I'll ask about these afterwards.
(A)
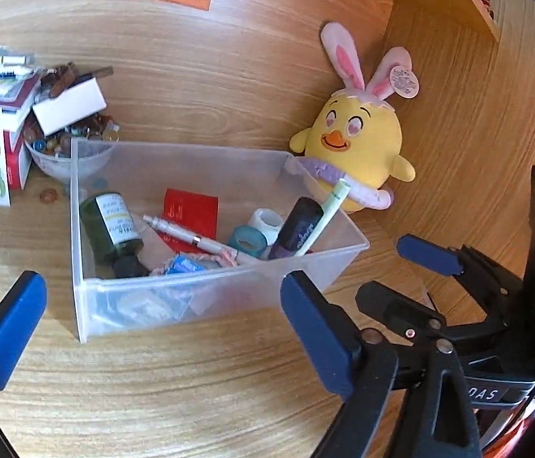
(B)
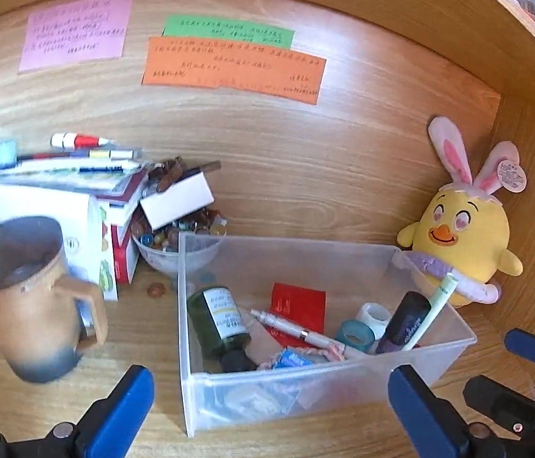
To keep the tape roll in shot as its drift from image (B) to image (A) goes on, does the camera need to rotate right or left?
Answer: left
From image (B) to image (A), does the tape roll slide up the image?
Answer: yes
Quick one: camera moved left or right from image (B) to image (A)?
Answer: right
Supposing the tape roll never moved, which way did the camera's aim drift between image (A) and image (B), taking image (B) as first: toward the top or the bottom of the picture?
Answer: the bottom
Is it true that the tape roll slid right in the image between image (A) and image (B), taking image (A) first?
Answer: yes
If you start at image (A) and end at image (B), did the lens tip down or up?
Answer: up
